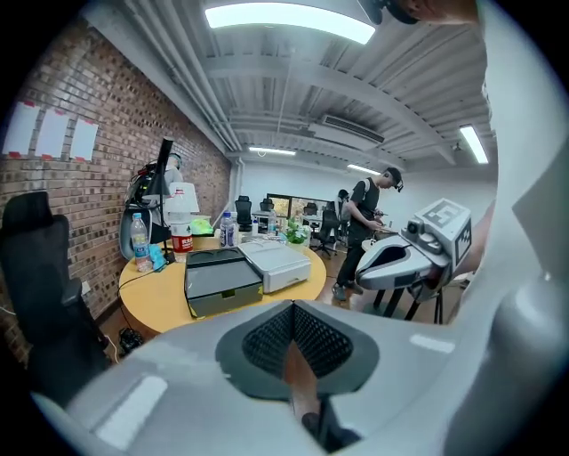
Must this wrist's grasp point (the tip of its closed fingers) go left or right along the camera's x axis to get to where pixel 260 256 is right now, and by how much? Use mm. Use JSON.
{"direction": "left", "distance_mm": 99}

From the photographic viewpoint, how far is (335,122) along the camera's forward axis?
1.805m

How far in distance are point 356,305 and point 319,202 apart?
3155 millimetres

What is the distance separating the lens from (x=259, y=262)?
411 mm

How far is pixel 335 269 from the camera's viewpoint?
83.61 inches

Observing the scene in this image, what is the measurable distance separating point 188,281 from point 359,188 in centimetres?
143.7

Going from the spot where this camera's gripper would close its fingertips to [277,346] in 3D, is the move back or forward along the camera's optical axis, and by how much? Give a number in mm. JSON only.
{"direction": "back", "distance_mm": 29}

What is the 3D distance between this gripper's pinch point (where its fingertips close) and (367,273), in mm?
104

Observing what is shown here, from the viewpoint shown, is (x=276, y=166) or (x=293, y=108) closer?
(x=293, y=108)

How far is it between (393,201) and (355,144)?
88.50 inches

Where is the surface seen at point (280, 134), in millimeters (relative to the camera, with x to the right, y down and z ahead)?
(-127, -1929, 2394)

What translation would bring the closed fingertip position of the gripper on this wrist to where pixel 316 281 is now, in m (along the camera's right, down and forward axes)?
(0.100, 0.141, 0.358)

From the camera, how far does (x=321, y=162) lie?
3.436 metres

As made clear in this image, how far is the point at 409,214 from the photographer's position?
113.53 inches

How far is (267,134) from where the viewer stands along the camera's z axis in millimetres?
2475

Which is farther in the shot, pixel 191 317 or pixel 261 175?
pixel 261 175

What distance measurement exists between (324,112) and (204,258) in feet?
9.275

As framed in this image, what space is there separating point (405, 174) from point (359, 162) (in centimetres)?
137.8

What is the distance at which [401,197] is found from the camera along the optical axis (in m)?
3.081

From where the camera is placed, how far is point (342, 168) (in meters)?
3.495

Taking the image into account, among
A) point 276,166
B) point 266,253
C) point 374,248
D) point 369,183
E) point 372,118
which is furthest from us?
point 276,166

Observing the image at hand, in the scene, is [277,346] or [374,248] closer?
[277,346]

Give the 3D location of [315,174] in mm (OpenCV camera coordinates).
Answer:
(838, -1621, 3754)

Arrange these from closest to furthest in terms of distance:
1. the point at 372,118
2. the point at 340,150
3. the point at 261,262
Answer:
the point at 261,262
the point at 372,118
the point at 340,150

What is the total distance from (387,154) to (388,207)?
1.594 m

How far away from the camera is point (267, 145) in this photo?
3286 millimetres

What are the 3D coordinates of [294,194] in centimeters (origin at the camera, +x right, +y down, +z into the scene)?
(23.7, -102.4, 391.3)
